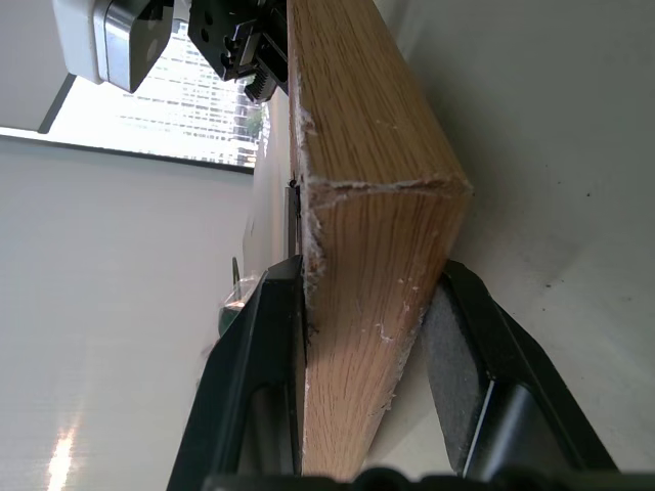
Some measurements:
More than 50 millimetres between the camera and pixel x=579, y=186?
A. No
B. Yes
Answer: B.
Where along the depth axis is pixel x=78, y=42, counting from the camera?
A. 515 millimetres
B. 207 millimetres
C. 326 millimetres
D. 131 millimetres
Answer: D.
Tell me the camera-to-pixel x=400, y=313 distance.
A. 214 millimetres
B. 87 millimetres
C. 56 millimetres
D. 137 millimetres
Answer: B.
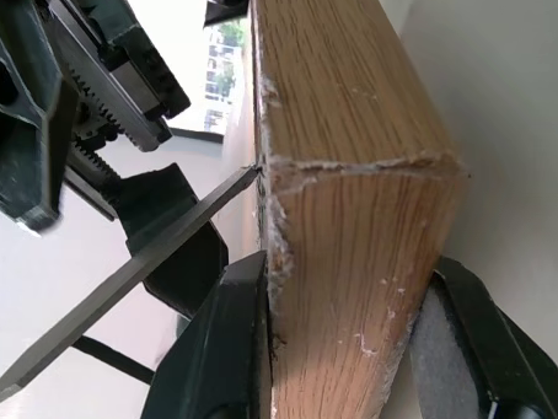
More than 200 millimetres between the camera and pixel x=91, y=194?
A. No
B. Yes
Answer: A.
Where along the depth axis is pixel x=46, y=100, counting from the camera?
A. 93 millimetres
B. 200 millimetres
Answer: A.
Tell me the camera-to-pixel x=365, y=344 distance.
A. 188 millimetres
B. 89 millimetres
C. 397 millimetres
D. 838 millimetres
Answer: B.
